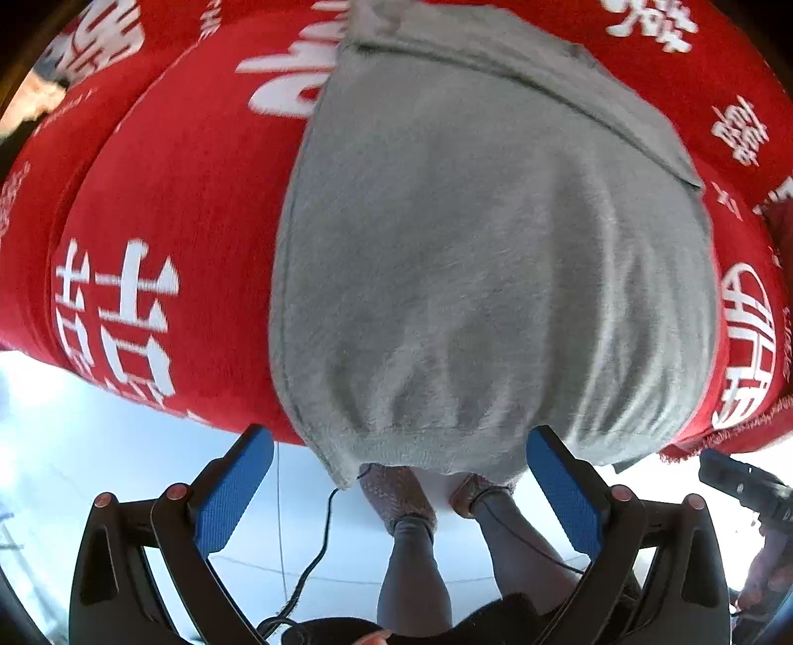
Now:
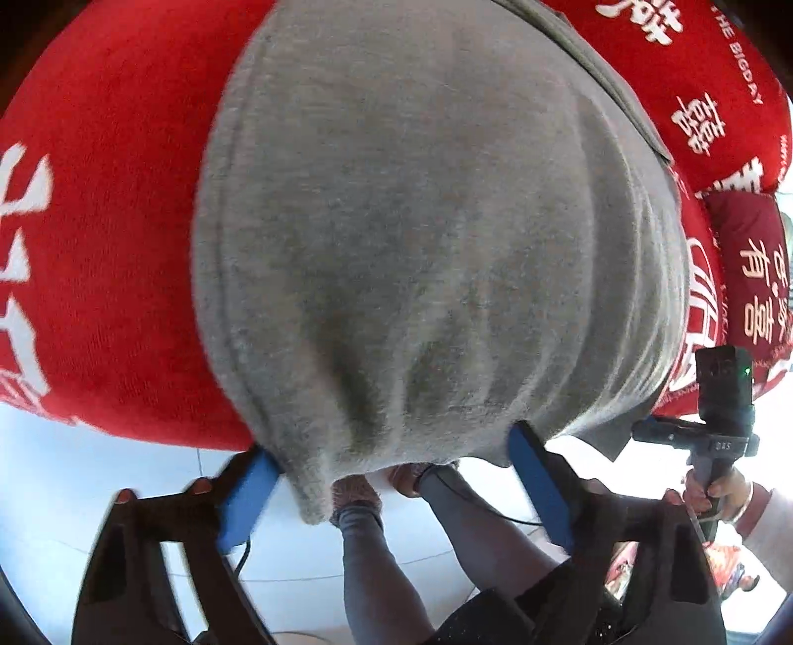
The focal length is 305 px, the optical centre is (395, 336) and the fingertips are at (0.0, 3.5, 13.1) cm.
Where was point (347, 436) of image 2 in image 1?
[352, 436]
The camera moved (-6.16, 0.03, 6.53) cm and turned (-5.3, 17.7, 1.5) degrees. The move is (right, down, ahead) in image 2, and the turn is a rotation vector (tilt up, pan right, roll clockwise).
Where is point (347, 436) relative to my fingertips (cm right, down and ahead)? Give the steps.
Match in image 1: (352, 436)
Lens distortion: small
With the camera's turn undone = (352, 436) rotated by (5.3, -17.7, -1.5) degrees = (253, 416)
Disparity in x = 253 − 347 = -94 px
Pixels from centre = 253 − 395 = -142 px
Depth = (focal length × move right − pixels from centre × move ahead) / disparity = (305 × (-6.16) − (-142) × 6.53) / (-94) = (-1878.8 − (-927.26)) / (-94) = -951.54 / (-94) = 10.1 cm
Right of the camera ≈ -1.7 cm
Down from the camera ≈ 3.5 cm
Offset = (right, down, depth) − fingertips = (-1.7, 3.5, 10.1) − (0.0, 3.5, 13.1) = (-1.7, 0.0, -3.0) cm
Between the fingers? maybe
